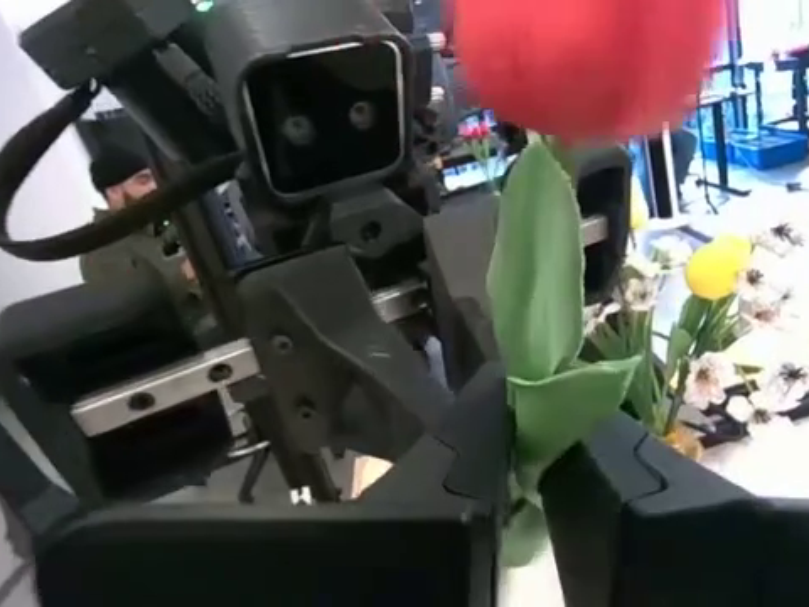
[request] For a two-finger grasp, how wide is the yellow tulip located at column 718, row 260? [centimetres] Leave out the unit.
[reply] 3.5
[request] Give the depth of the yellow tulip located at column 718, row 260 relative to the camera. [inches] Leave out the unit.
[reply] 15.1
